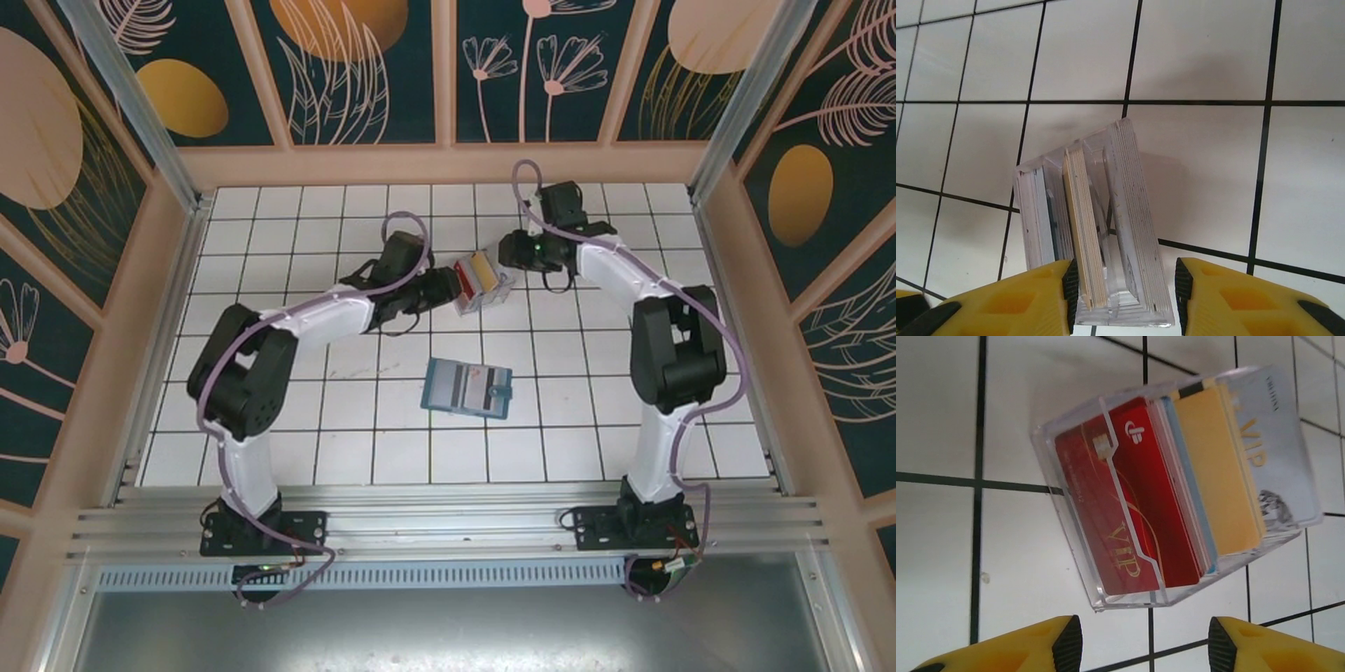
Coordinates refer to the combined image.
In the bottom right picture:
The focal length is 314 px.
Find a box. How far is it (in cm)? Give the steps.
Pixel: (1096, 594)
Endpoints: (1061, 525), (1304, 443)
Span in the image = sqrt((1304 - 1061)^2 + (525 - 443)^2) = 256 px
True span: about 13.9 cm
Depth = focal length * true span / span in the image = 314 * 13.9 / 256 = 17.0 cm
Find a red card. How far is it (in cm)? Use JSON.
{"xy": [1126, 499], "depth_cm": 14.7}
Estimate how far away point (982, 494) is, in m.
0.147
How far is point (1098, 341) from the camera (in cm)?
19.2
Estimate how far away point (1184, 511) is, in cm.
14.4
